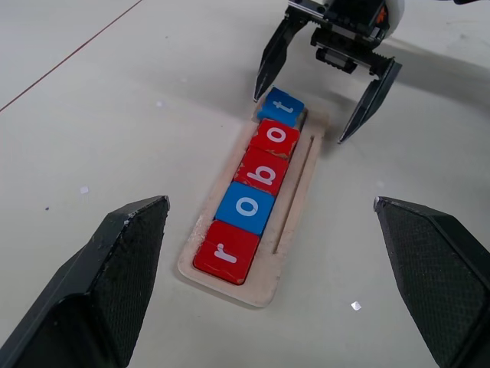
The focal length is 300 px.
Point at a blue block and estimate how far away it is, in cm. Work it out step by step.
Location: (246, 207)
Edge pixels: (222, 198), (268, 216)
Size in the image = √((268 - 222)² + (216 - 198)²) = 49 px
True size ≈ 3.2 cm
Distance from the camera = focal length × true size / size in the image = 300 × 3.2 / 49 = 19.6 cm
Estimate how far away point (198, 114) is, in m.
0.247
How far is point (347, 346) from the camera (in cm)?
16.5
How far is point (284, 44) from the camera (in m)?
0.251
